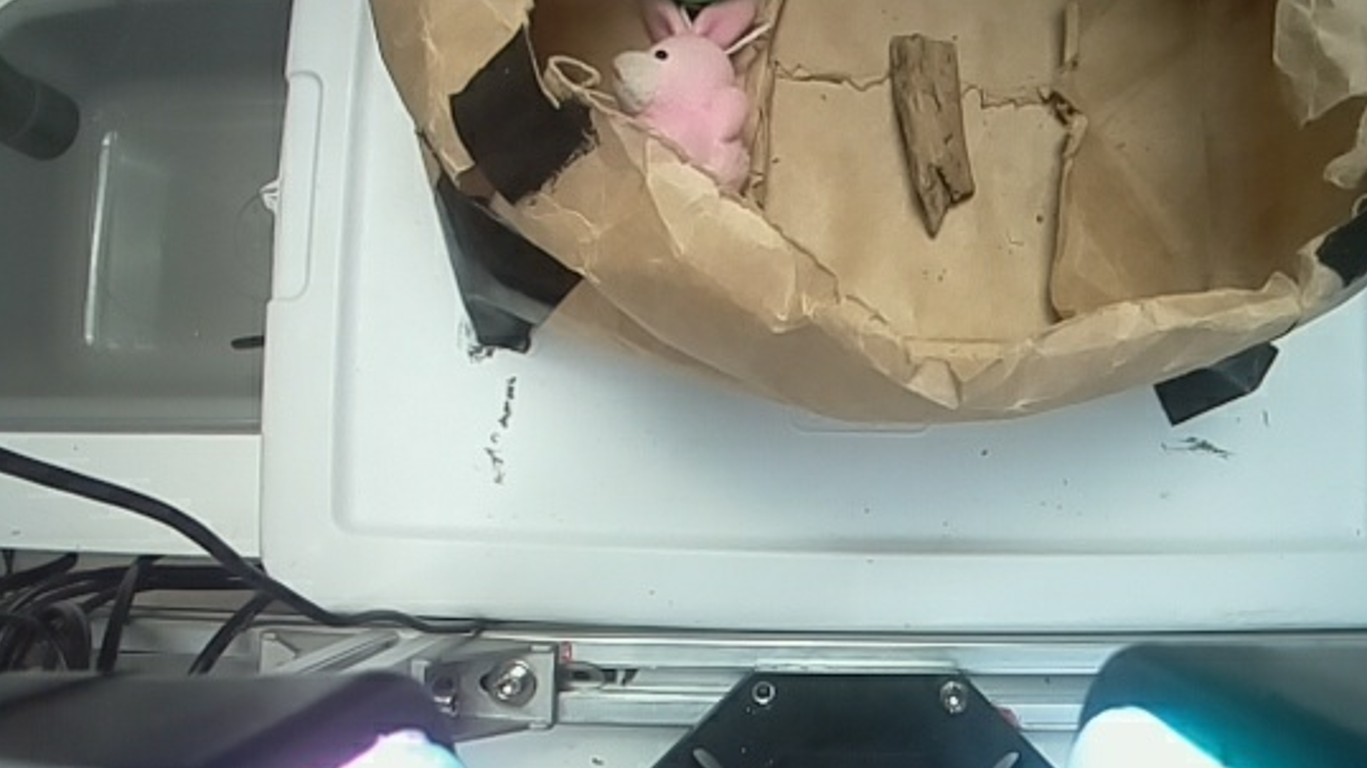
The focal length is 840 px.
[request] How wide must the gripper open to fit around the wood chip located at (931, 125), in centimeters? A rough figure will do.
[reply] 2 cm
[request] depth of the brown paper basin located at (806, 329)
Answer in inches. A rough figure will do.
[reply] 6 in
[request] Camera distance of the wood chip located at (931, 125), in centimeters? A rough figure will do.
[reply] 27 cm
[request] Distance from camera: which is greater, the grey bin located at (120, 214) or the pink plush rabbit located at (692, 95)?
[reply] the grey bin
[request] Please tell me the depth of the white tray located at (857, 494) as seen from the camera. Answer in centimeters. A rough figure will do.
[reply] 28 cm
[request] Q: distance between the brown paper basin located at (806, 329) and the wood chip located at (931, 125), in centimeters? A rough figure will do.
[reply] 15 cm
